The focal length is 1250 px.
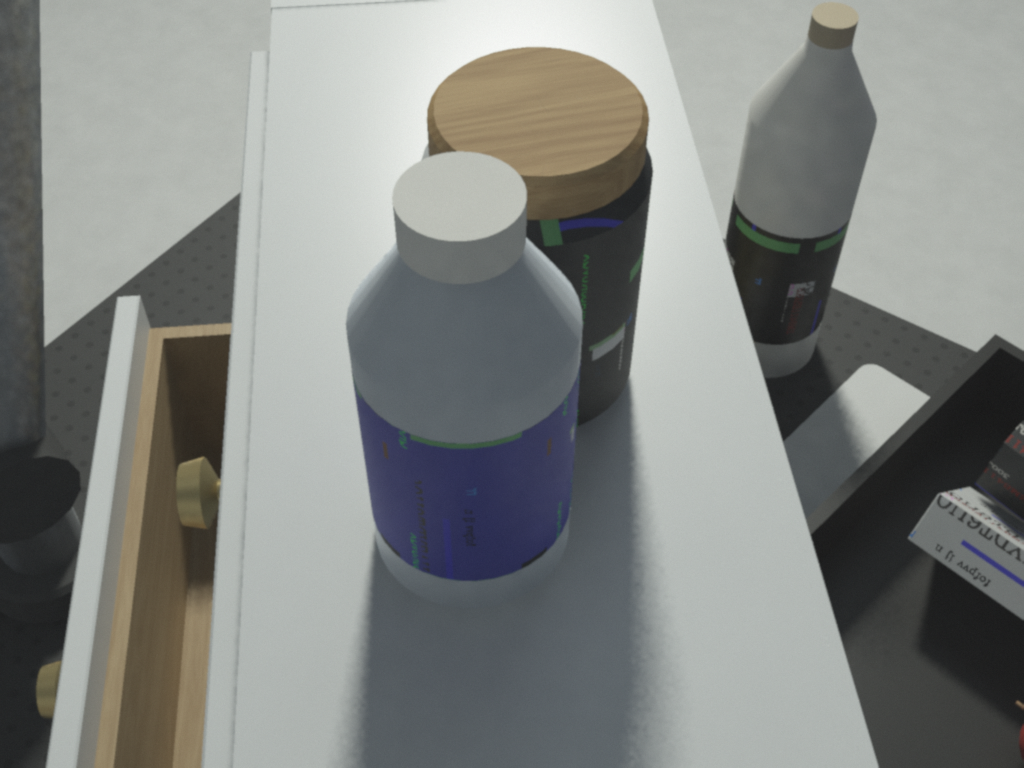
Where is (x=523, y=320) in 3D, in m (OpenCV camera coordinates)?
(0.003, -0.015, 0.289)

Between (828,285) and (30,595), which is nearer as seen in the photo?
(30,595)

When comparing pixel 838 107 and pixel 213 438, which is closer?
pixel 213 438

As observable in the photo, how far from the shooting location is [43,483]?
2.577 feet

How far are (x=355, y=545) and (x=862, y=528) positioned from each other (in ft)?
2.062

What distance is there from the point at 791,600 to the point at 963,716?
535mm

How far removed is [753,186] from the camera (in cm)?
89.3

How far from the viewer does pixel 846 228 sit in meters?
0.924

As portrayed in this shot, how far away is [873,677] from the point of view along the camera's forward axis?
842mm

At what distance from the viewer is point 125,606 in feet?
1.888

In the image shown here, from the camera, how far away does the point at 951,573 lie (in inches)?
35.24

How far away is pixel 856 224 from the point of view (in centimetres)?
237.8

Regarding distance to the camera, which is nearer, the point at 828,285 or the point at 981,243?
the point at 828,285

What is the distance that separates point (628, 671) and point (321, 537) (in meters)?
0.100

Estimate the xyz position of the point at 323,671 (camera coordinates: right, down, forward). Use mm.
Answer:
(-52, 80, 347)

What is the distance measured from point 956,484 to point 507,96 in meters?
0.710

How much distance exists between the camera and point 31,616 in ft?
2.829
